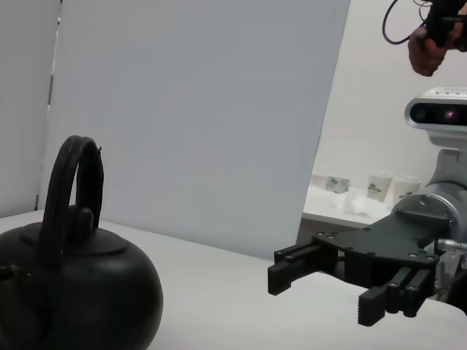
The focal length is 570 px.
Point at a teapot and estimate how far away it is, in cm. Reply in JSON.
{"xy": [61, 303], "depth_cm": 32.3}
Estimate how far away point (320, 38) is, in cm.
72.0
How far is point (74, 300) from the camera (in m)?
0.33
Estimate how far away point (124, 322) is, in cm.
34.0
